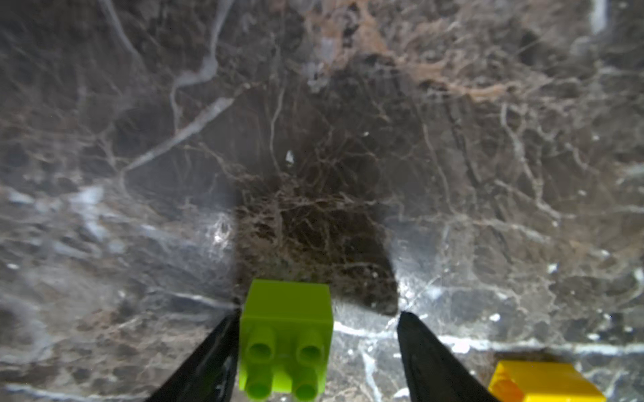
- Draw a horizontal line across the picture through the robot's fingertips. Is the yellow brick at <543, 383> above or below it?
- below
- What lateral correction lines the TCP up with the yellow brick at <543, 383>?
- right by 10.3 centimetres
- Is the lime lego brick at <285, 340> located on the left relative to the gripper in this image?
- yes
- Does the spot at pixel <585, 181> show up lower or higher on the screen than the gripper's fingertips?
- higher
